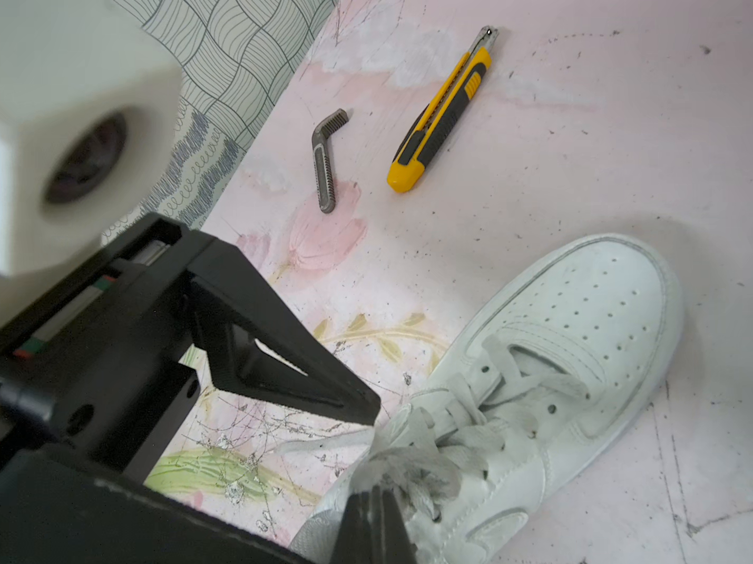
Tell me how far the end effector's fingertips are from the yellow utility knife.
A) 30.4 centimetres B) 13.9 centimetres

A

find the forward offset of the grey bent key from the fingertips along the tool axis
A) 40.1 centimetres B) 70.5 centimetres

A

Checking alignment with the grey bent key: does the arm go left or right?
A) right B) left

B

